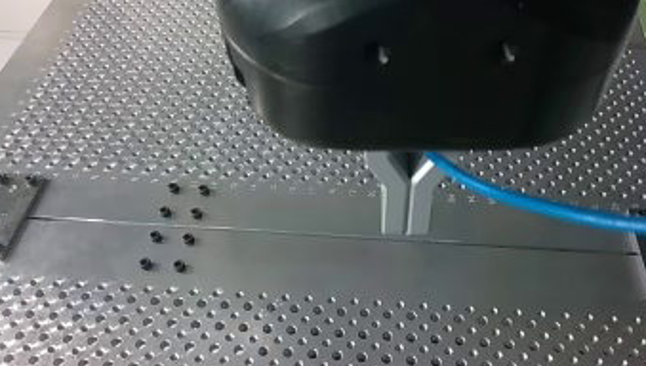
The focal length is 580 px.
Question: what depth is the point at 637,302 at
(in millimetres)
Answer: 483

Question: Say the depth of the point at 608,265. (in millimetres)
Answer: 507

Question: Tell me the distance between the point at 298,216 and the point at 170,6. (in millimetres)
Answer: 407

